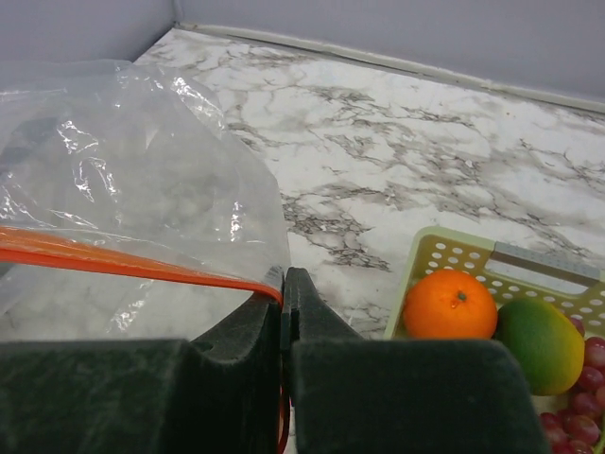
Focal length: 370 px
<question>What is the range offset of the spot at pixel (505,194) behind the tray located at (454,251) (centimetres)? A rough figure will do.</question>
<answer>Relative to the tray located at (454,251), the spot at pixel (505,194) is further back by 11 cm.</answer>
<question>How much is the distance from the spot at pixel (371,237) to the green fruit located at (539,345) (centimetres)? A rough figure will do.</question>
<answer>The vector from the spot at pixel (371,237) to the green fruit located at (539,345) has a length of 19 cm.</answer>
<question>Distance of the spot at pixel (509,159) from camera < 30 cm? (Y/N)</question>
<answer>N.</answer>
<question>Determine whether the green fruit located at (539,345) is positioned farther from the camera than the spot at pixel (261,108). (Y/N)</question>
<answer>N.</answer>
